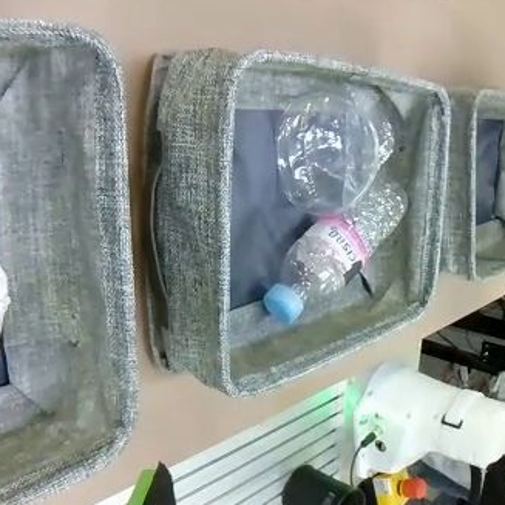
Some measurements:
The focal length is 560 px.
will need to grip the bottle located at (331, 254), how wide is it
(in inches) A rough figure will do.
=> 2 inches
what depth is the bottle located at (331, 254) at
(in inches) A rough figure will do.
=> 18 inches
